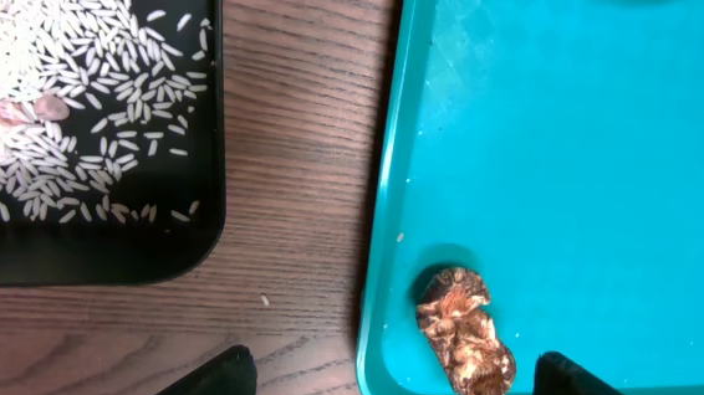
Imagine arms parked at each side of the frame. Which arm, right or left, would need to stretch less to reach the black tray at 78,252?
left
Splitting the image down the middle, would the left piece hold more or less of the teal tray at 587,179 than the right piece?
less
